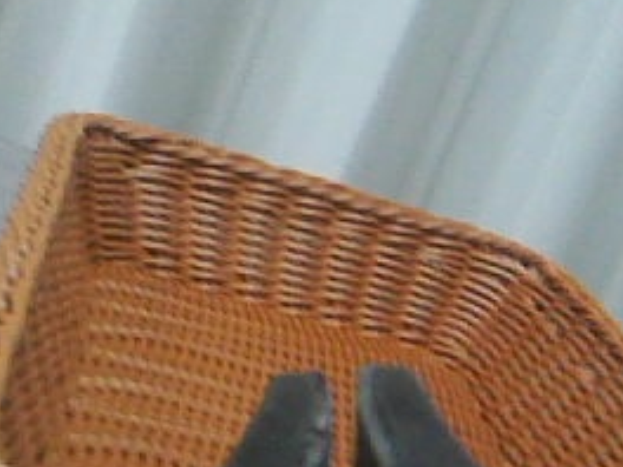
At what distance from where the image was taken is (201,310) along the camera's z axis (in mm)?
473

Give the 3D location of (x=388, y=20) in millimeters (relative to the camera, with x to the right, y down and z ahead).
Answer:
(44, -122, 656)

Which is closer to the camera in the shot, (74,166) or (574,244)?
(74,166)

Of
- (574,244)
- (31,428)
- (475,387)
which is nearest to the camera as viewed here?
(31,428)

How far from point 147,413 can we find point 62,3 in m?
0.362

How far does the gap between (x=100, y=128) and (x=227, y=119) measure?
226 millimetres

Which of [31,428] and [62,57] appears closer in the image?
[31,428]

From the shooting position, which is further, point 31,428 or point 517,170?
point 517,170

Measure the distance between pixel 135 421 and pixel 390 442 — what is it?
11.17 inches

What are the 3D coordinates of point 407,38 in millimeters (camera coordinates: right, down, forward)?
(55, -112, 660)

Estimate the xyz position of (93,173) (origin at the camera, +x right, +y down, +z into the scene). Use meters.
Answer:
(-0.091, -0.025, 0.485)

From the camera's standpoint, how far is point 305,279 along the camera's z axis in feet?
1.690

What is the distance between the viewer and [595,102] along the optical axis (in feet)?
2.215

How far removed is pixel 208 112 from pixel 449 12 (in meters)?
0.157

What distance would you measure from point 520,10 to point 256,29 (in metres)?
0.159

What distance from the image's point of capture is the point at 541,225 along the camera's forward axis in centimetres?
69.6

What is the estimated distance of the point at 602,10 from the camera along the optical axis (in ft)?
2.179

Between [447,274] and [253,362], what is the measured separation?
0.409ft

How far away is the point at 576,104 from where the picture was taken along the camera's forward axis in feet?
2.199

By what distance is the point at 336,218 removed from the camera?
518 mm

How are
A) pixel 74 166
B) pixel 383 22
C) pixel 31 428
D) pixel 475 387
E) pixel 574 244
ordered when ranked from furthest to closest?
pixel 574 244, pixel 383 22, pixel 475 387, pixel 74 166, pixel 31 428

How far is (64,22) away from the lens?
0.670m

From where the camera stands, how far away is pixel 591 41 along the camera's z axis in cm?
66.8
